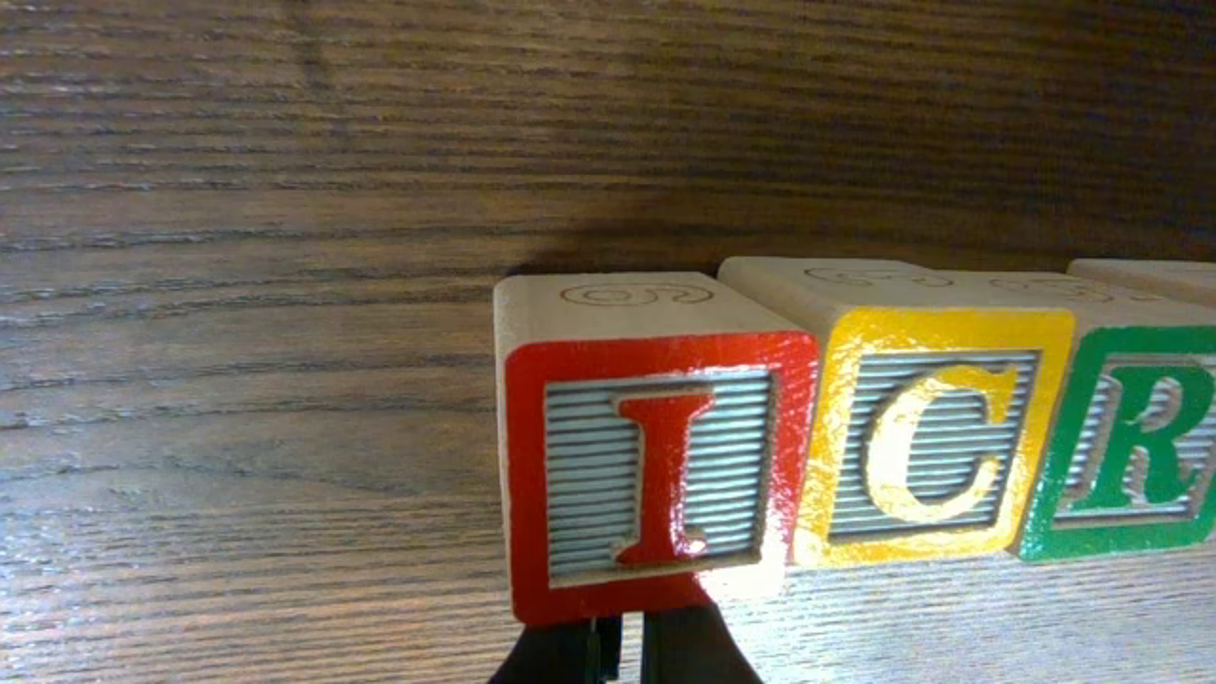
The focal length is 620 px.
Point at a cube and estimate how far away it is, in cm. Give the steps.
Position in the image: (656, 371)
Endpoints: (500, 451), (805, 439)
Size in the image = √((805 − 500)² + (451 − 439)²) = 305 px
Real size ≈ 3.0 cm
Distance = focal length × real size ÷ size in the image = 620 × 3.0 ÷ 305 = 6.1 cm
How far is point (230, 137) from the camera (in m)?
0.071
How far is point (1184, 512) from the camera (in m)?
0.078
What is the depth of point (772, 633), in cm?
11.1
